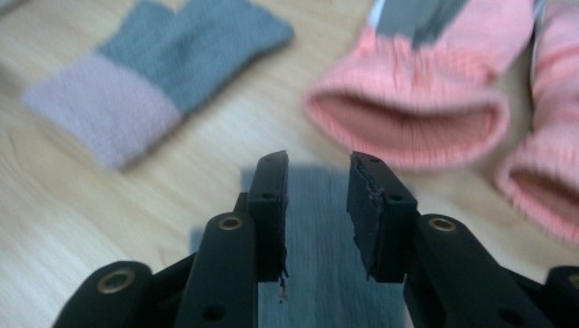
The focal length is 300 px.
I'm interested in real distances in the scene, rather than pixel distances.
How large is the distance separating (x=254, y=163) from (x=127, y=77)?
9.3cm

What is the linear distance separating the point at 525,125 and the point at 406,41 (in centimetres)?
10.0

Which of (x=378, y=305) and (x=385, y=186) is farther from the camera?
(x=378, y=305)

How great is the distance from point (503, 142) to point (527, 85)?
5.8cm

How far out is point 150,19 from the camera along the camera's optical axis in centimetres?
21.2

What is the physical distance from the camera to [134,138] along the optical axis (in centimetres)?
16.2

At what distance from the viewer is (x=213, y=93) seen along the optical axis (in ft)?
0.645

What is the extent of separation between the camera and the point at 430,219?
7.3 cm

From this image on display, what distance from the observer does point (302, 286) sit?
14.3cm

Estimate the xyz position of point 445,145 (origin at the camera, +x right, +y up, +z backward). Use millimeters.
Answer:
(81, 10, -152)

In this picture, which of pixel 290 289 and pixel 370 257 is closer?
pixel 370 257

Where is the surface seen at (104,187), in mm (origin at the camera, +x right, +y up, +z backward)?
(-104, -13, -166)

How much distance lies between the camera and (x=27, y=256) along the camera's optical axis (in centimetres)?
14.9

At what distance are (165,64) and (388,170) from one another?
15.8cm

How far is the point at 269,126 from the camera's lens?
0.187m

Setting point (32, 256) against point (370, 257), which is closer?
point (370, 257)

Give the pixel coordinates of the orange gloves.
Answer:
(410, 116)

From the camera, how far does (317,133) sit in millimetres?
186
